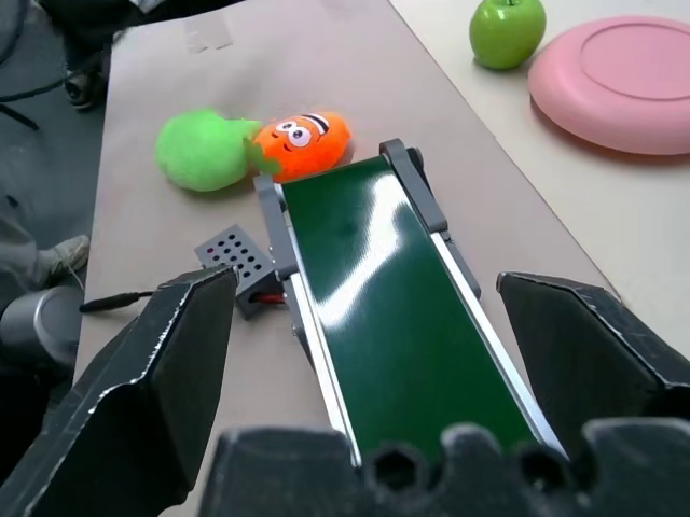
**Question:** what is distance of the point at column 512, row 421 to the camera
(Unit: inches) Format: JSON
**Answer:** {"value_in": 7}

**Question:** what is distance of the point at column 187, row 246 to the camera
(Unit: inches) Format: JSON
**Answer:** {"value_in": 14}

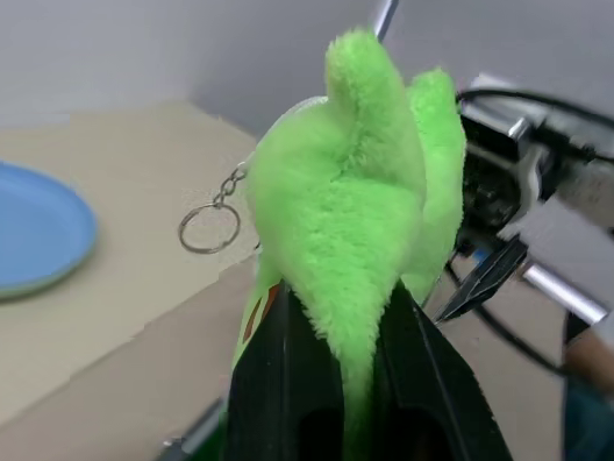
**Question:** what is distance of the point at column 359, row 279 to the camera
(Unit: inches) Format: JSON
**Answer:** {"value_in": 3}

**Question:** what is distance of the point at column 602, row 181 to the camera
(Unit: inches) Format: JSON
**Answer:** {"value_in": 13}

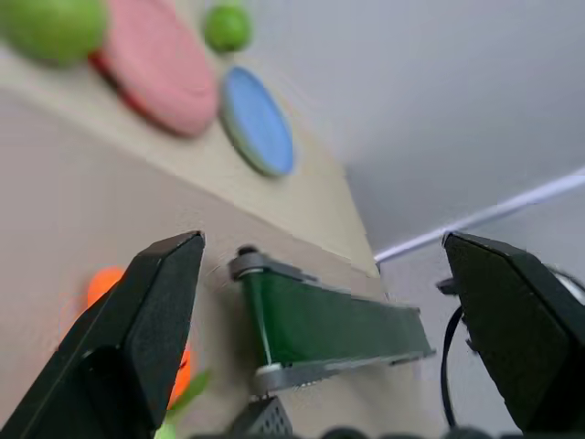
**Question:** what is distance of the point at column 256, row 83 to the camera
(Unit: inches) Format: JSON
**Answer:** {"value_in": 25}

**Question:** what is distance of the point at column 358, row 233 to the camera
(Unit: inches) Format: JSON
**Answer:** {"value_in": 33}

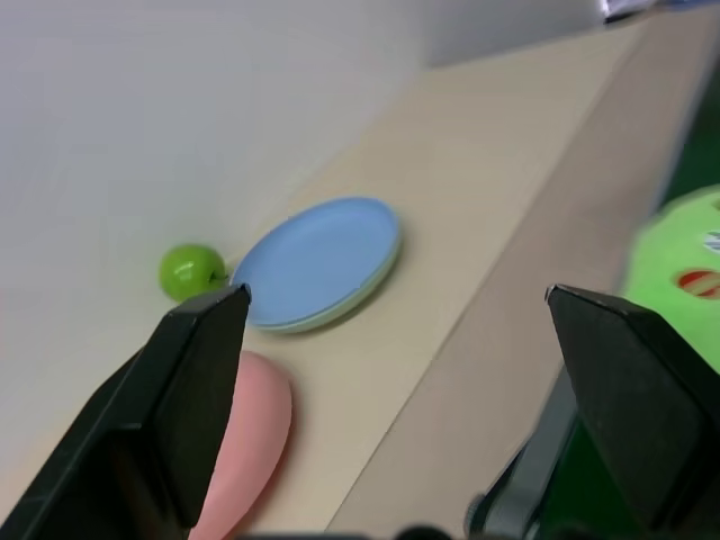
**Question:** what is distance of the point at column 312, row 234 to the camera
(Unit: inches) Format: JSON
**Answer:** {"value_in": 21}

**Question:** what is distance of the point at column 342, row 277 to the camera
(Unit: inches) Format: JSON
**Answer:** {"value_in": 17}

